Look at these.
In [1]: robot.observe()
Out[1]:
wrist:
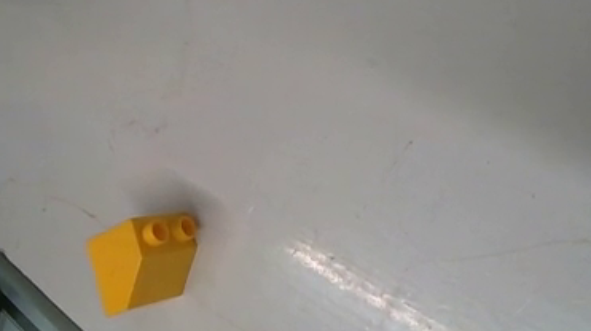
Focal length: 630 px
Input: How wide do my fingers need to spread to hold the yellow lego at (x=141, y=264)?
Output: 41 mm.
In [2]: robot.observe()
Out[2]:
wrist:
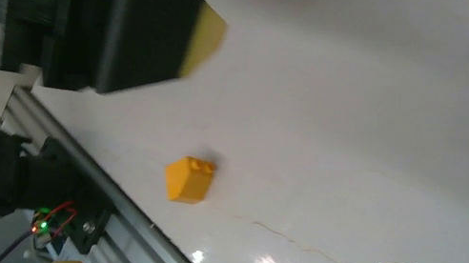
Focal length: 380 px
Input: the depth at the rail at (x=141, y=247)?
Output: 379 mm.
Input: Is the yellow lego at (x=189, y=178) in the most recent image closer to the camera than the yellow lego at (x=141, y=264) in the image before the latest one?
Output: No.
